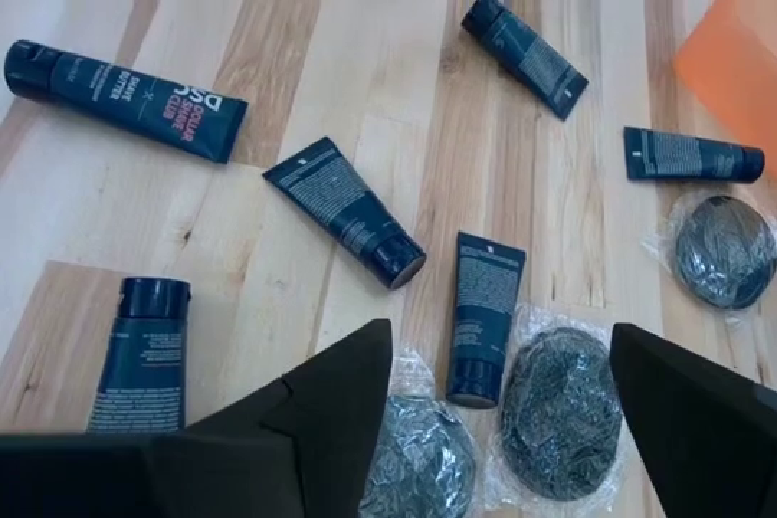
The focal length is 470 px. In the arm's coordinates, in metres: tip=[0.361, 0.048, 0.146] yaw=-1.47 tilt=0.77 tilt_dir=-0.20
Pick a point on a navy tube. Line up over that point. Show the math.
Navy tube: pixel (164, 110)
Where the gripper would land: (398, 398)
Error right in the image ≈ -0.137 m
Error up in the image ≈ 0.146 m
Image right, in the arm's axes = (cos(yaw), sin(yaw)) = (cos(-1.47), sin(-1.47)) = (0.101, -0.995)
Image up, in the arm's axes = (-sin(yaw), cos(yaw)) = (0.995, 0.101)
Move = error right * image right + error up * image up = -0.137 * (0.101, -0.995) + 0.146 * (0.995, 0.101) = (0.131, 0.151) m
Target = tip + move = (0.361, 0.048) + (0.131, 0.151) = (0.492, 0.199) m
Distance to move = sqrt(0.131^2 + 0.151^2) = 0.200 m
Already lined up (within 0.02 m)? 0.200 >= 0.02, so no
